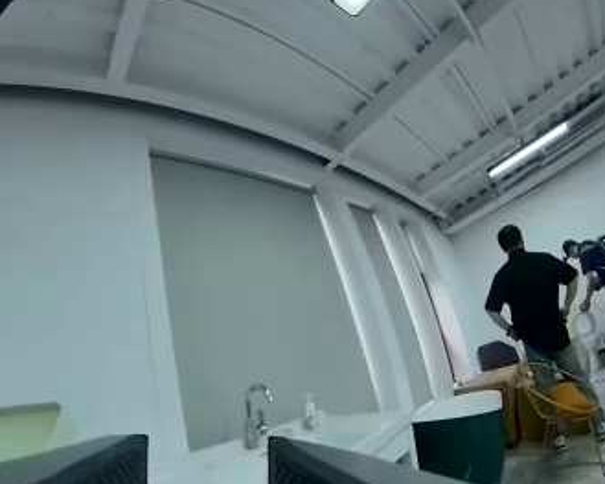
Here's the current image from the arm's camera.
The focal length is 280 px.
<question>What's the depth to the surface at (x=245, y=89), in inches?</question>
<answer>About 73.1 in.</answer>
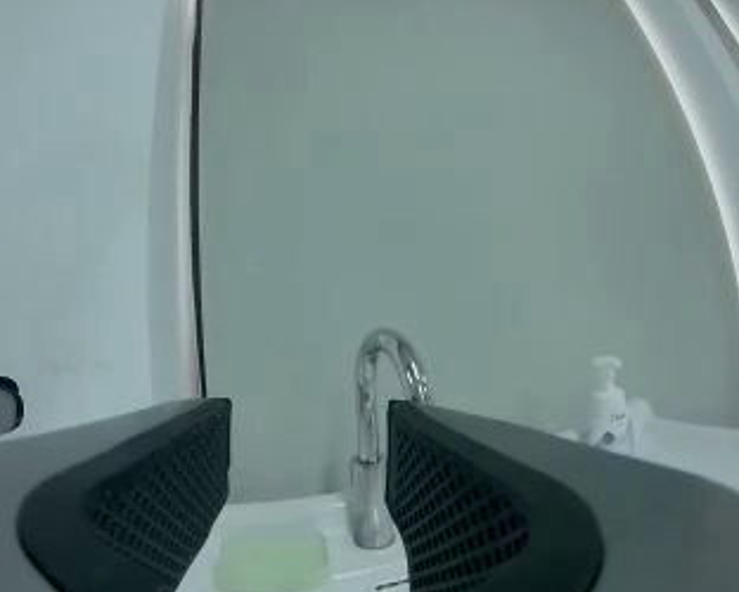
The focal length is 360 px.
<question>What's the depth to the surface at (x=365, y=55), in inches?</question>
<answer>About 26.8 in.</answer>
